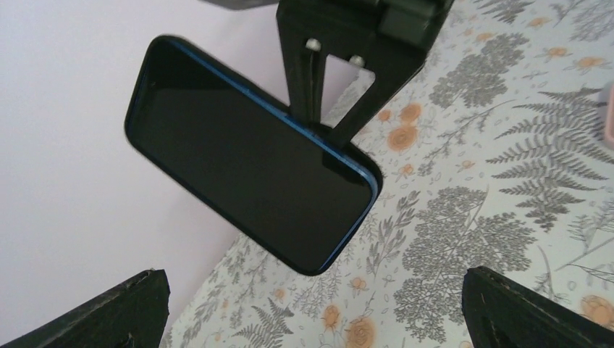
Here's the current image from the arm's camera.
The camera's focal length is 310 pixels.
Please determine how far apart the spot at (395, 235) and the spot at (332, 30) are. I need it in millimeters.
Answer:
261
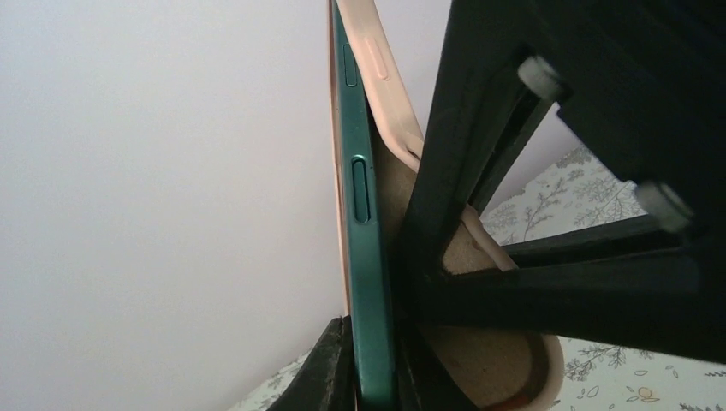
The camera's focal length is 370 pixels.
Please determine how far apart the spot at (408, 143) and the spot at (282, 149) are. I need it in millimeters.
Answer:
306
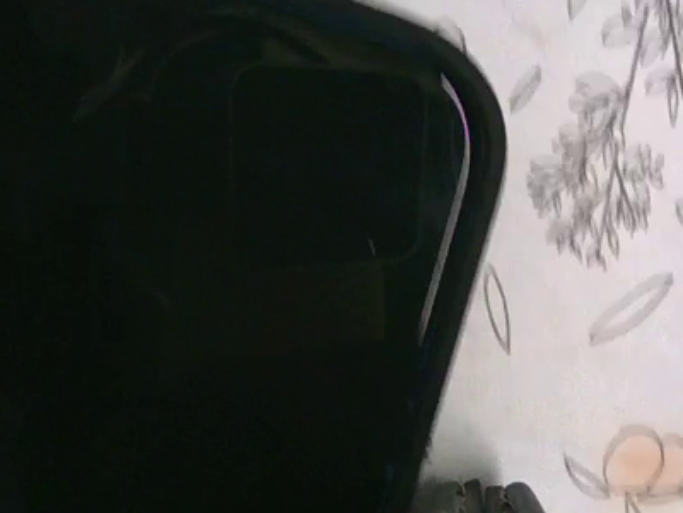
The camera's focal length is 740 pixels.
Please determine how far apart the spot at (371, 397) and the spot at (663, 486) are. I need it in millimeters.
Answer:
44
